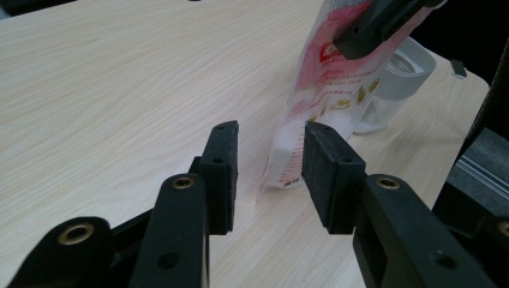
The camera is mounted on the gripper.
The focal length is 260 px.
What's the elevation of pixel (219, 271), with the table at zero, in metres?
Its height is 0.000 m.
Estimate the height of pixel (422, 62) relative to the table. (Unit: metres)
Its height is 0.094 m.
